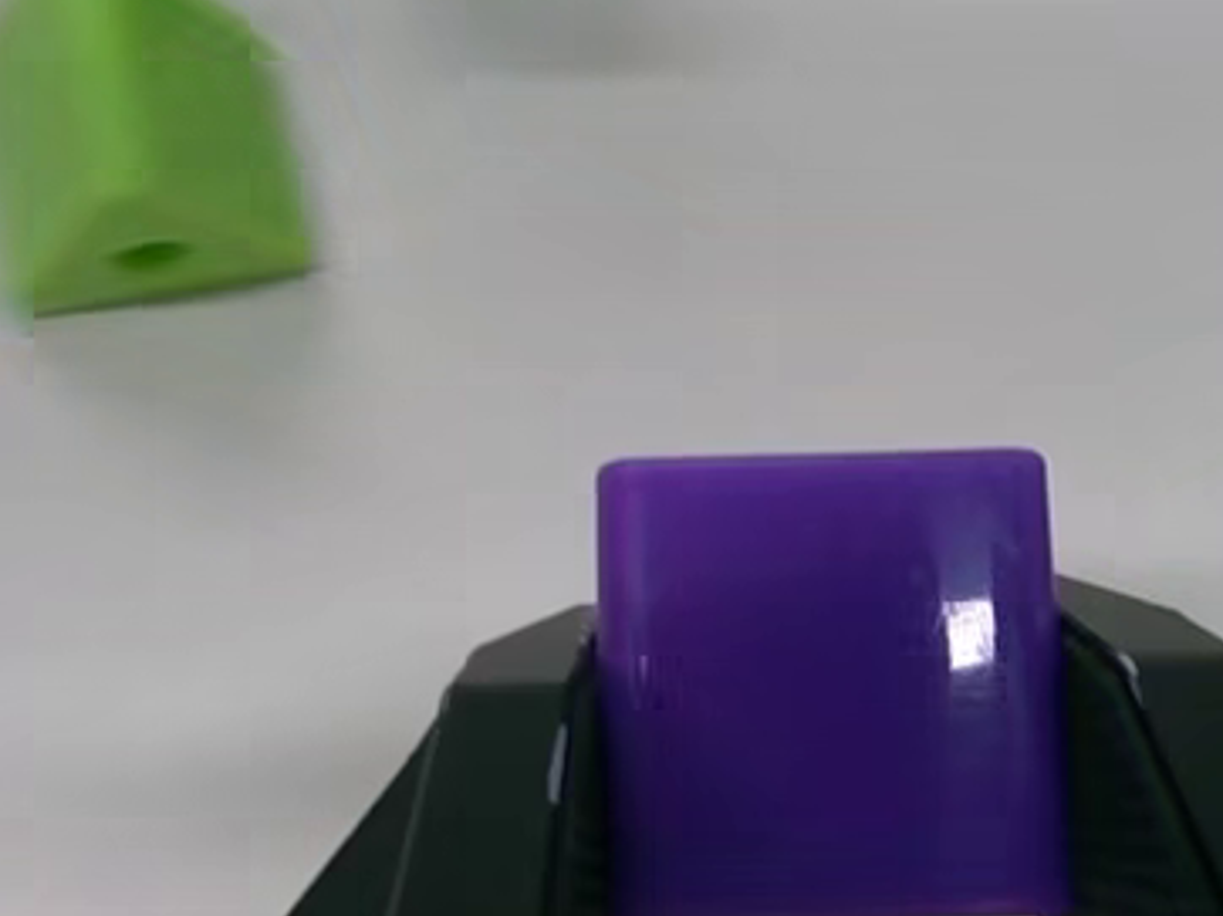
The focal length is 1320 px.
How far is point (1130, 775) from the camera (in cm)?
7.3
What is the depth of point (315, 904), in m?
0.067
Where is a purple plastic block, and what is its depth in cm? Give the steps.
Position in the image: (829, 630)
Edges: (603, 695), (1056, 682)
Span in the image = √((1056 - 603)² + (695 - 682)²) = 453 px
Physical span ≈ 2.9 cm
Distance = focal length · physical span / span in the image = 1320 · 2.9 / 453 = 8.5 cm
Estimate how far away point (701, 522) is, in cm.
8.4
